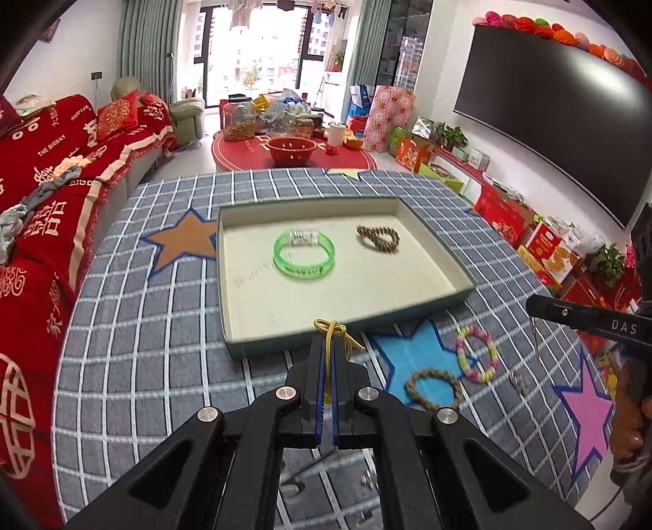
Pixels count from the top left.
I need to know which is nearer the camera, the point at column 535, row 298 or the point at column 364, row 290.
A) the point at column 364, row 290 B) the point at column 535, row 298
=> B
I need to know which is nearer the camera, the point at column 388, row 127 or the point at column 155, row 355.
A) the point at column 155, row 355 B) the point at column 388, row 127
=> A
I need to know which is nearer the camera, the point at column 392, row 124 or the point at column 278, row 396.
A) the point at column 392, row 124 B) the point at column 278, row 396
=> B
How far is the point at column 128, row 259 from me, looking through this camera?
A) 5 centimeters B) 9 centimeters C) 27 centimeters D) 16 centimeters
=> C
